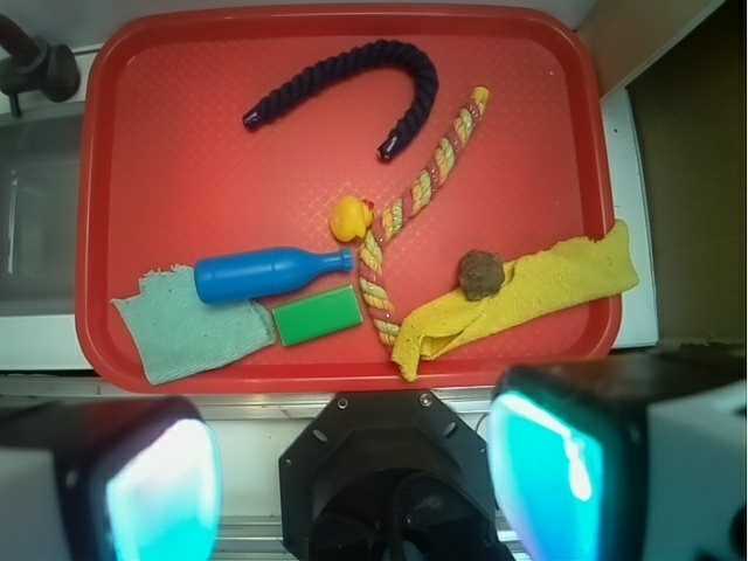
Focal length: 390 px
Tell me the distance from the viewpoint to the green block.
~280 mm
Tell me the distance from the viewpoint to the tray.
~298 mm
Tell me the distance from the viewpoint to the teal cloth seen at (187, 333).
~281 mm
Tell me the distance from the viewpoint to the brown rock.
~282 mm
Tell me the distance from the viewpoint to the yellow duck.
~279 mm
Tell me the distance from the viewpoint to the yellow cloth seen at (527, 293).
~286 mm
